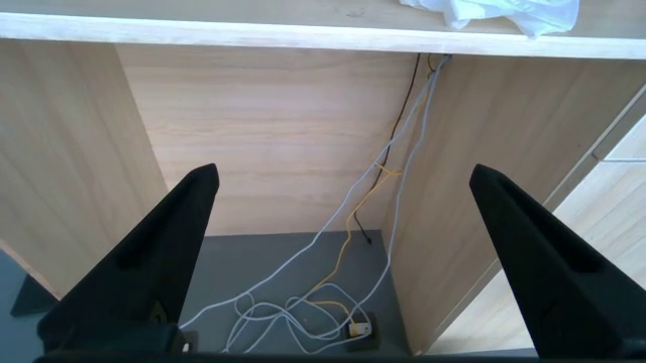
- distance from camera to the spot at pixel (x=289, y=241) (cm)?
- 126.2 cm
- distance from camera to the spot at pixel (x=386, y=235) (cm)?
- 125.2 cm
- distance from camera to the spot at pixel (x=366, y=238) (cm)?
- 128.4 cm
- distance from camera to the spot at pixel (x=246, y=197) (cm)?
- 113.2 cm
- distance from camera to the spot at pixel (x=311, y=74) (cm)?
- 83.7 cm
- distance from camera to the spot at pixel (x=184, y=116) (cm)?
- 88.7 cm
